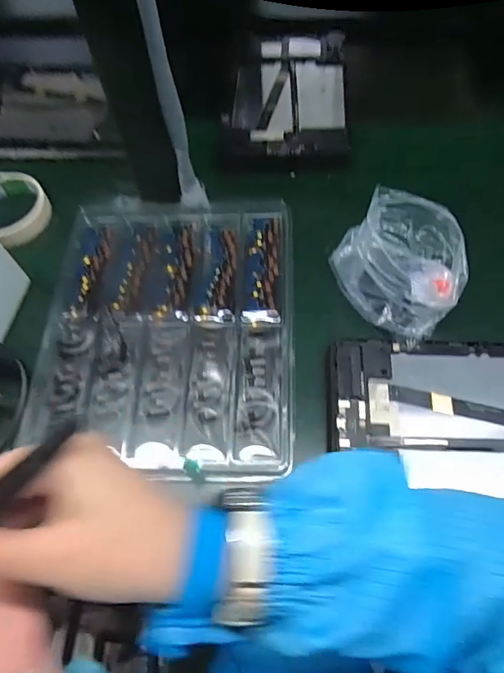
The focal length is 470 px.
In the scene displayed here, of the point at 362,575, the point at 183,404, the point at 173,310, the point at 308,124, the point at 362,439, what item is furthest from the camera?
the point at 308,124

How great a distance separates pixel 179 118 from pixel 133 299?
172 mm

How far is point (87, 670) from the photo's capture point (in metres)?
0.23

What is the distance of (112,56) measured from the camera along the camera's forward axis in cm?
37.9

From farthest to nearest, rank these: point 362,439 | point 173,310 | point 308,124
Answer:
point 308,124
point 173,310
point 362,439

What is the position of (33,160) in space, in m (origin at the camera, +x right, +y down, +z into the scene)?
(-0.272, -0.218, 0.579)

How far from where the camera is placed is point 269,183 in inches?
20.14

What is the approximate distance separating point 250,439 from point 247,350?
0.260ft

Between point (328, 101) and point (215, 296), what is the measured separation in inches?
11.79

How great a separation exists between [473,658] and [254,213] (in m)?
0.40

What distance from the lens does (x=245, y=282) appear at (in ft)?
1.46

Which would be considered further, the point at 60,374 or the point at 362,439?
the point at 60,374

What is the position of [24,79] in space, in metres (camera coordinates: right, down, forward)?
(-0.299, -0.337, 0.611)

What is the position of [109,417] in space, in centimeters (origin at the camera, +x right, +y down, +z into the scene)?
(-12.0, 6.8, 39.2)

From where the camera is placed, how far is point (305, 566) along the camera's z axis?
0.669 ft

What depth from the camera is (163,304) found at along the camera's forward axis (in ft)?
1.44

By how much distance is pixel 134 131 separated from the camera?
43.6 cm

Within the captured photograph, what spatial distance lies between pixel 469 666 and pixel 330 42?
67.2 cm

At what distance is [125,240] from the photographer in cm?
48.1

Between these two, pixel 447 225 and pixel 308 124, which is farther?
pixel 308 124

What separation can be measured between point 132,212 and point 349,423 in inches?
12.56

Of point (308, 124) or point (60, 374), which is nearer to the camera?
point (60, 374)

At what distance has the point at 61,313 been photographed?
16.92 inches
